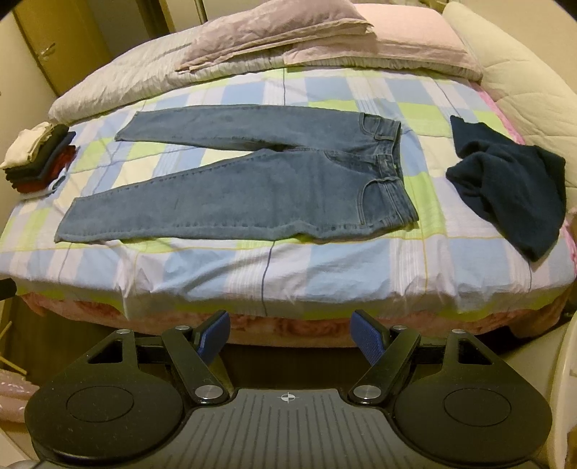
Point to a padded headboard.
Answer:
[523, 72]

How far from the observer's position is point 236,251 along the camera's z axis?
48.4 cm

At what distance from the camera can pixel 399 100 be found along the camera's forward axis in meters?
0.675

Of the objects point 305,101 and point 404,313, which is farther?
point 305,101

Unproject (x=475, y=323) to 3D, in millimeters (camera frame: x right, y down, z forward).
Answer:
(394, 149, 454)

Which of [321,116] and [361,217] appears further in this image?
[321,116]

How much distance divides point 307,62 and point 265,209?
634 millimetres

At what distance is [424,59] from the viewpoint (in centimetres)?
66.9

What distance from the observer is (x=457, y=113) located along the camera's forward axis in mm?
631

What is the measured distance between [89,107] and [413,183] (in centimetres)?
126.6

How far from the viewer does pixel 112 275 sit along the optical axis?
502 mm

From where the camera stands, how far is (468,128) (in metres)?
0.582

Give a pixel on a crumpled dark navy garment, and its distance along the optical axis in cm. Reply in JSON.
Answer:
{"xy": [511, 184], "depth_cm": 42.3}

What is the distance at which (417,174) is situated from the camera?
1.771 ft

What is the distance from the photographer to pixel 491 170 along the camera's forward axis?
0.438 m

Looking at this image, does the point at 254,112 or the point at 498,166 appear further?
the point at 254,112

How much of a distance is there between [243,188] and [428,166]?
431mm

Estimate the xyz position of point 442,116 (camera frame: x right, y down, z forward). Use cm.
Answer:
(45.6, -40.2, 63.0)

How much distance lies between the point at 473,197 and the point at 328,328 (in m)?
0.429
